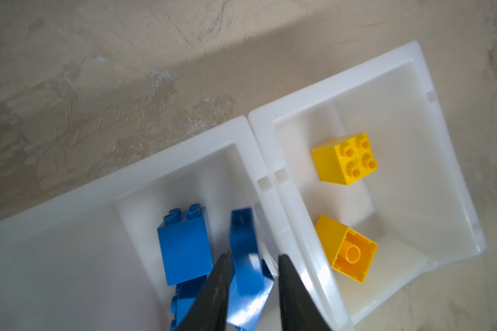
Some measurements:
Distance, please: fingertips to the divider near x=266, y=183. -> roughly 4.0 centimeters
